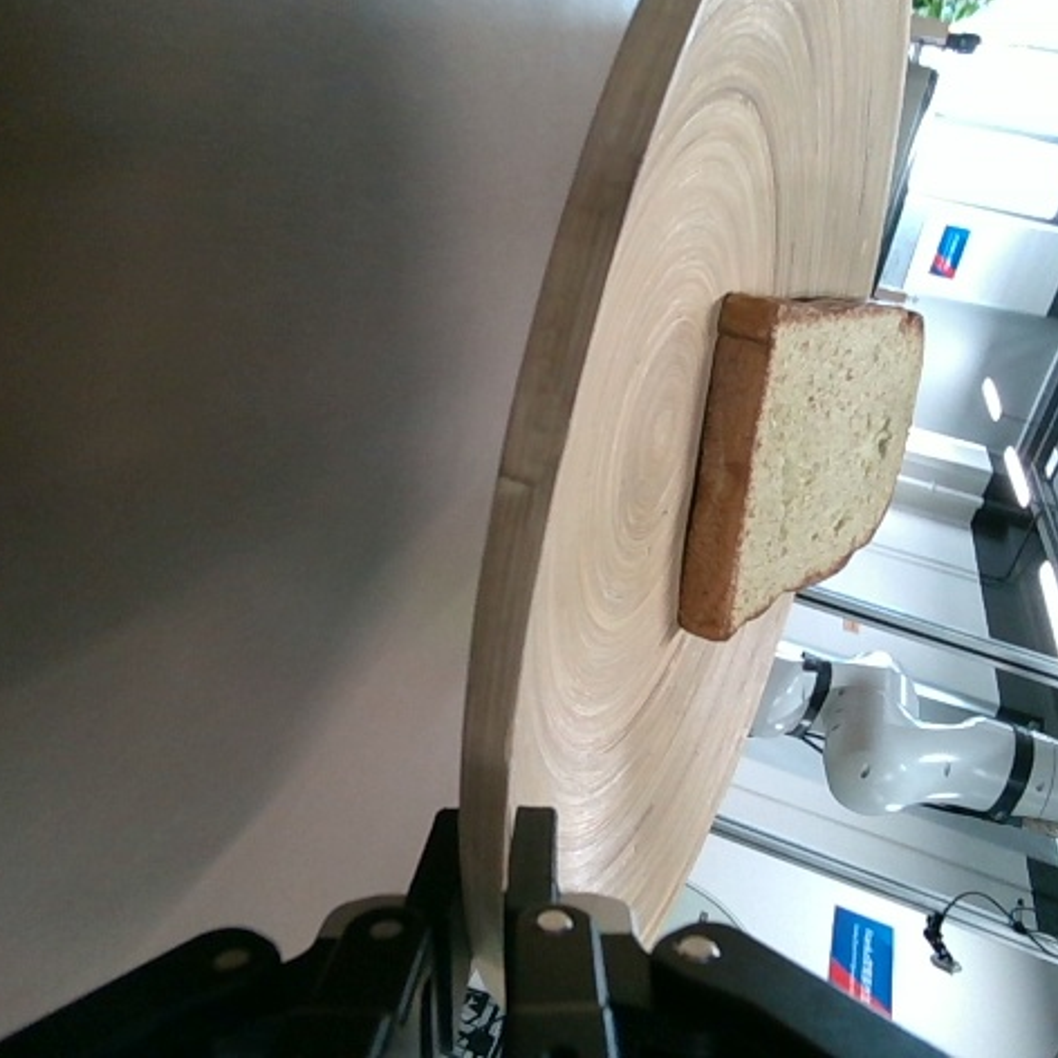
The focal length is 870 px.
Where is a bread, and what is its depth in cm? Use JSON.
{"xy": [810, 465], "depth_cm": 25.6}
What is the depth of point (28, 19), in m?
0.154
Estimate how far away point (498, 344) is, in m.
0.425
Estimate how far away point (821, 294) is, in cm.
27.1
